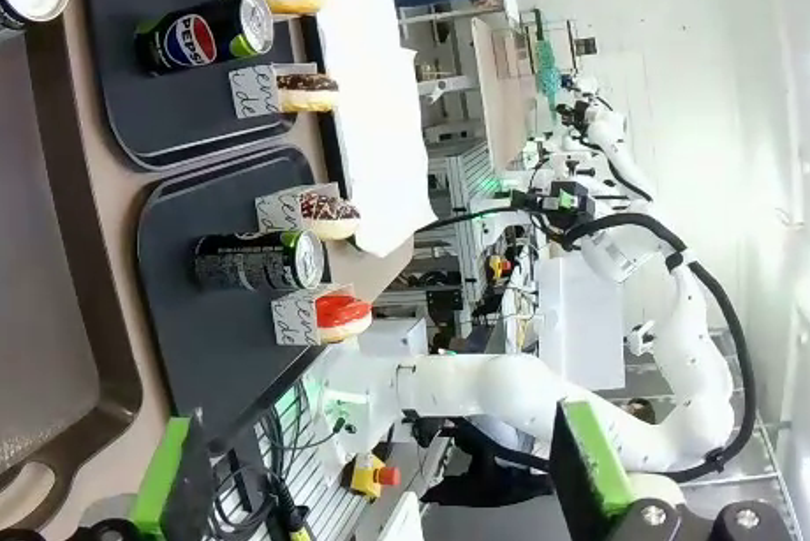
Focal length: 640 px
Looking through the camera, the dark can located at (x=282, y=261) is about 0.53 metres away.
Measured along its longest side, the dark can located at (x=282, y=261) is about 0.12 metres.
The estimated width of the dark can located at (x=282, y=261) is 0.05 metres.
